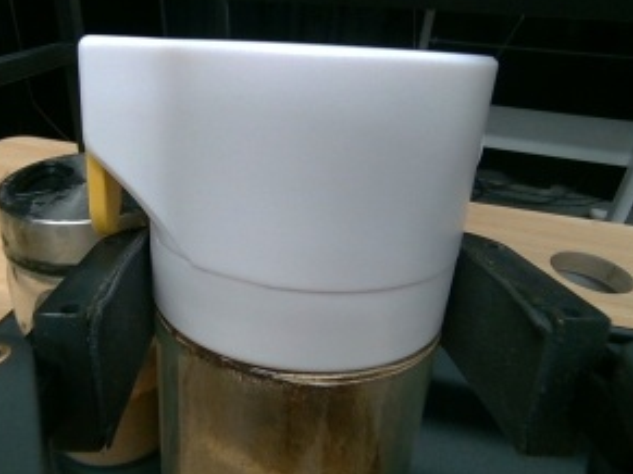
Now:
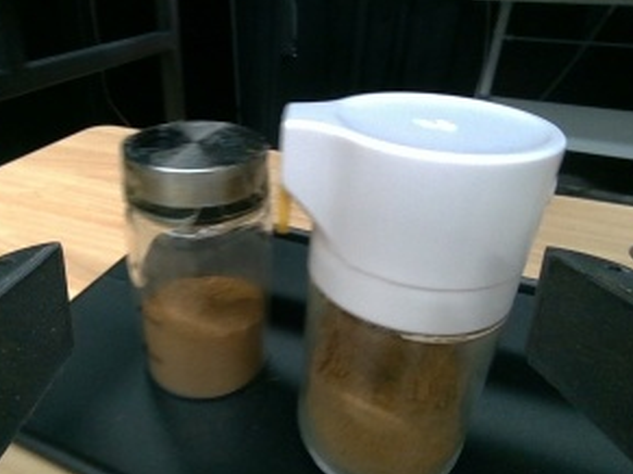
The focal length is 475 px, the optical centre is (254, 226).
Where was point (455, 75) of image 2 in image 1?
hidden
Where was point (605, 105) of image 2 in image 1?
[522, 105]
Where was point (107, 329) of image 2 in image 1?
hidden
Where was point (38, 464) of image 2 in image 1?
out of view
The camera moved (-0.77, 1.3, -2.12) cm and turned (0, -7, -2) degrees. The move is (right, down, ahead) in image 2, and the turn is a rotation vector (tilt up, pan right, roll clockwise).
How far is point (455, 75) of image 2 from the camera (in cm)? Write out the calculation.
Match in image 1: hidden, so can't triangulate
Depth ≈ 182.7 cm
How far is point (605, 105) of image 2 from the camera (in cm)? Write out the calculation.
Match in image 1: (522, 105)
Lens distortion: small
With the camera's turn undone = (522, 105) rotated by (0, 7, 2) degrees = (609, 106)
Parallax in x = 609 − 605 = 4 px, too small to triangulate
Depth ≈ 159.7 cm
